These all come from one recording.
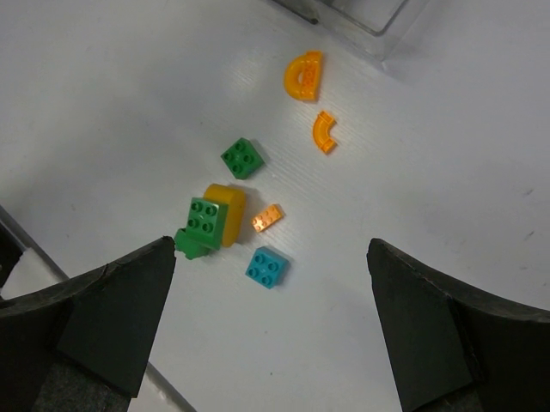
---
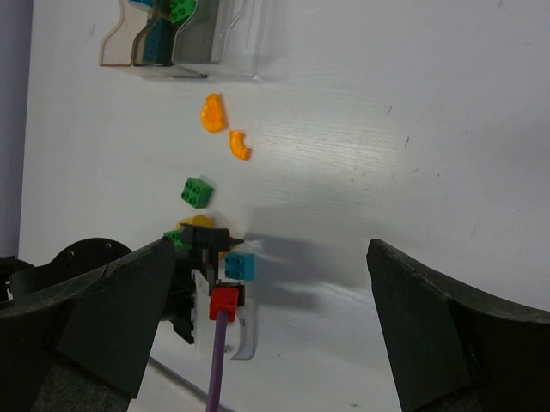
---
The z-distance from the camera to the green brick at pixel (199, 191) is 44cm.
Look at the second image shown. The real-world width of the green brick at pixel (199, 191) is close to 4cm.
